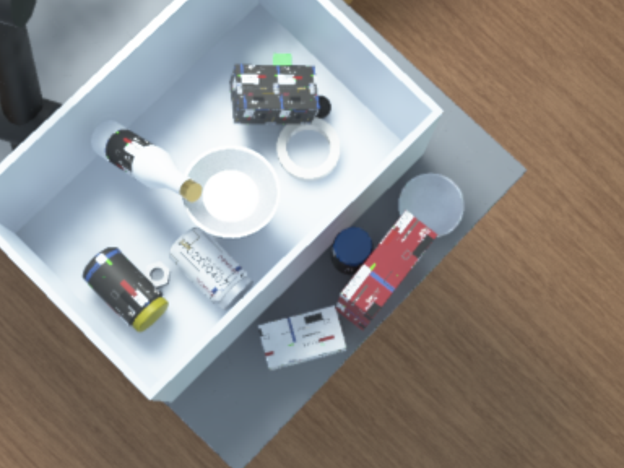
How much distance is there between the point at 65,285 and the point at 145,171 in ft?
0.92

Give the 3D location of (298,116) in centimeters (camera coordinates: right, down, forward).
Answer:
(-2.3, -19.2, 150.1)

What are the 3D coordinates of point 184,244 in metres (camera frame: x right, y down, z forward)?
(-0.206, 0.018, 1.447)

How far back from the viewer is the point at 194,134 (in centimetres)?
156.1

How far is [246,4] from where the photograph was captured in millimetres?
1567

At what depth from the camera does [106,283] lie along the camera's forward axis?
143.1 centimetres

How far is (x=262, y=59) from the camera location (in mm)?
1590

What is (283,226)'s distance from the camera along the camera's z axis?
5.024 feet

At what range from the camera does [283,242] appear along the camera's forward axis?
1.53 meters

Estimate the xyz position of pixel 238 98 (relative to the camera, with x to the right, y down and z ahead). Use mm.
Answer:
(-118, -214, 1454)

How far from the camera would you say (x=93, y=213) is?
1.53m

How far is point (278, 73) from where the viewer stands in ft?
4.86

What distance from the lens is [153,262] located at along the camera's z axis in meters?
1.52
